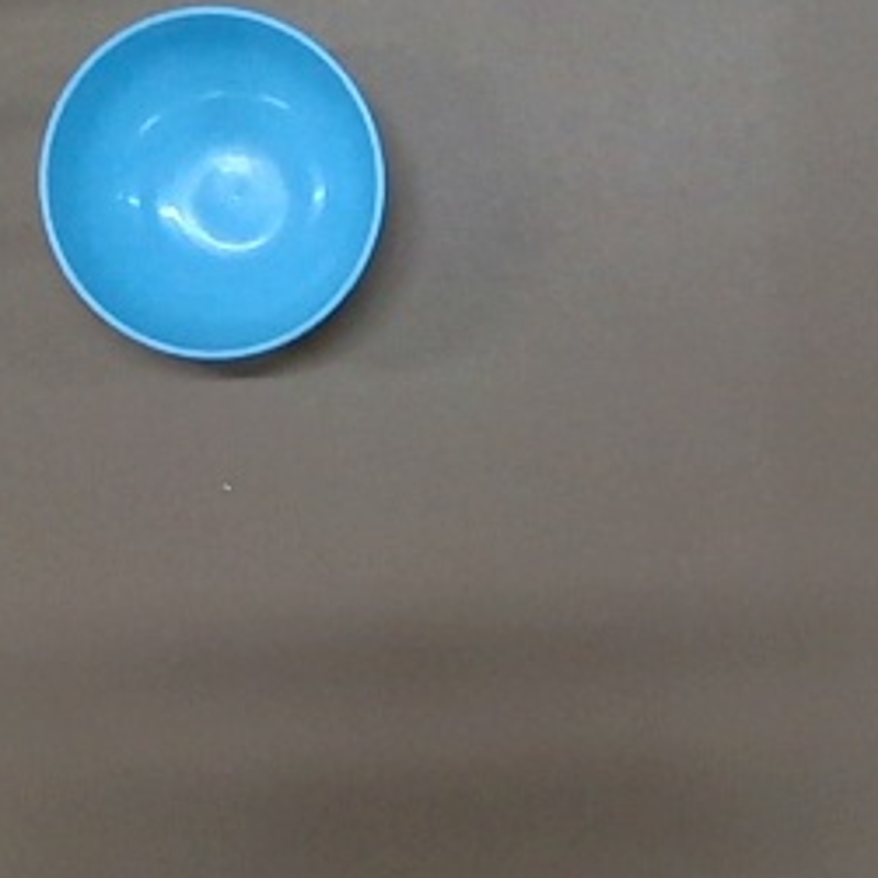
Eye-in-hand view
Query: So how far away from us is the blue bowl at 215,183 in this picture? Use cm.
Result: 55.8
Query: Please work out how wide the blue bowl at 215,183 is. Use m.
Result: 0.135
